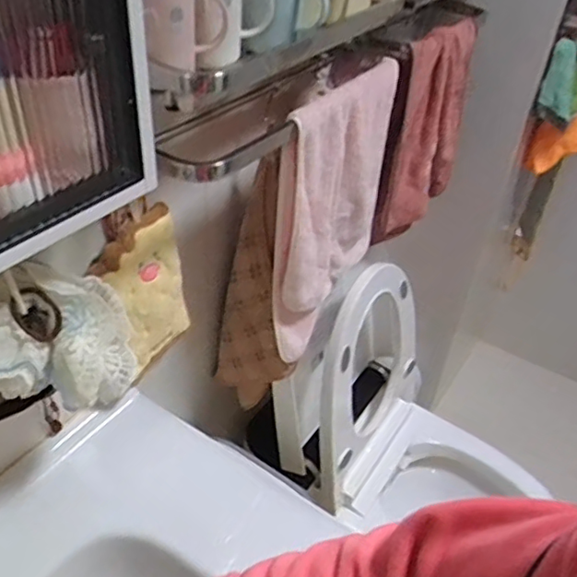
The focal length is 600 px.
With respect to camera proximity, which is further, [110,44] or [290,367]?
[290,367]

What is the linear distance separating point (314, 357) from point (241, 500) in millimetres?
418

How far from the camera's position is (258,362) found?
1012 mm

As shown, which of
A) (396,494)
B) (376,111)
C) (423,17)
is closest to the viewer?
(376,111)

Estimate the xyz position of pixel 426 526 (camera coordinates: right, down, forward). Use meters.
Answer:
(0.087, 0.151, 0.380)

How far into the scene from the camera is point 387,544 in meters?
0.39

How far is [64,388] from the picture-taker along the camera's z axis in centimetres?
61.7

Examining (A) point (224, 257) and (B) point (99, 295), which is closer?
(B) point (99, 295)

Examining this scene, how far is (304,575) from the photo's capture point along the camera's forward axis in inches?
16.07

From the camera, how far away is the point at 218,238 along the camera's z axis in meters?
0.92

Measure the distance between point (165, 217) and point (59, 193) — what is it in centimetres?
25.9

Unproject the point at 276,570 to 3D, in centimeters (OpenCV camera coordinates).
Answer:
(-0.9, 19.9, 42.4)

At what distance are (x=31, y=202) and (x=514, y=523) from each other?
1.352 ft

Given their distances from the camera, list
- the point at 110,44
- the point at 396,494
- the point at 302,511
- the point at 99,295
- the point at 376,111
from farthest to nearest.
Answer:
the point at 396,494 → the point at 376,111 → the point at 302,511 → the point at 99,295 → the point at 110,44

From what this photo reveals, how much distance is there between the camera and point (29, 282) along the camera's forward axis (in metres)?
0.60

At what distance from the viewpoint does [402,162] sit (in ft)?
3.50

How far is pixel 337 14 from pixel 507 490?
3.540 ft

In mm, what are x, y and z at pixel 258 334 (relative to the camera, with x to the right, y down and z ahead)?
(-49, 75, 984)

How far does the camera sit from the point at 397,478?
1.33 metres

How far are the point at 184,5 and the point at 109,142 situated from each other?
0.16 metres

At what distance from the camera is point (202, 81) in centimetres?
56.9

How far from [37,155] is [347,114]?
0.44m

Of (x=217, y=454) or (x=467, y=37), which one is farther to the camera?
(x=467, y=37)
